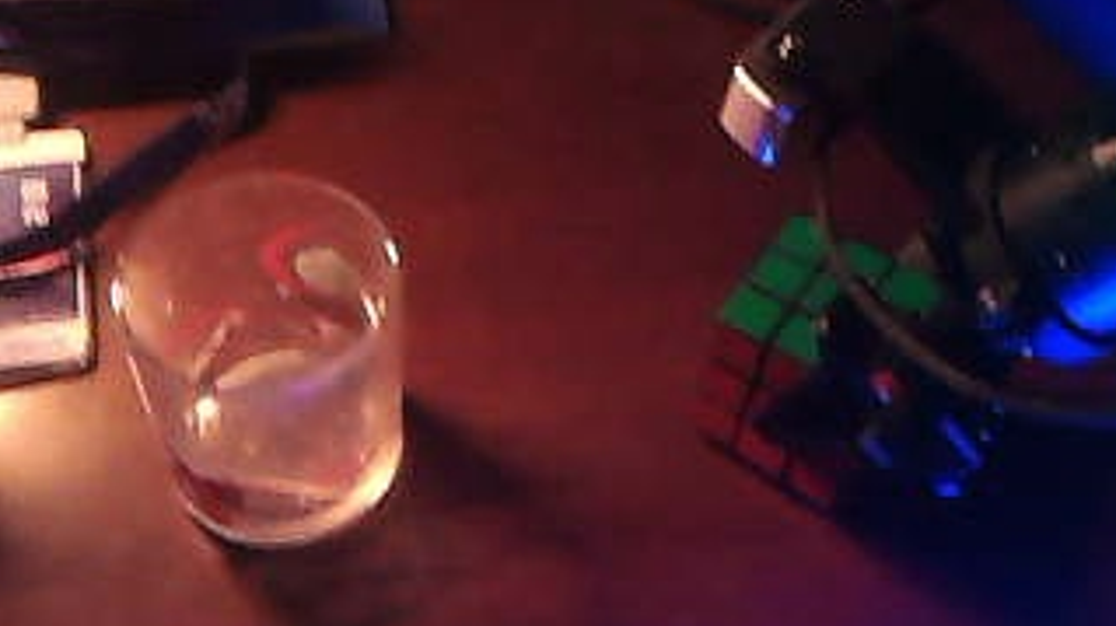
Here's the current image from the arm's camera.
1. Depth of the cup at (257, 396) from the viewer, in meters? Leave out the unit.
0.44
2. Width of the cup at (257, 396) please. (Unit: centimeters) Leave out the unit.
8
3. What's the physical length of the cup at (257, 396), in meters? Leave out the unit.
0.12
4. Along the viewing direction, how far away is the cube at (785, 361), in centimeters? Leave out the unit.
48
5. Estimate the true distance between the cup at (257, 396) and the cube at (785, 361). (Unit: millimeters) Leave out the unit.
156
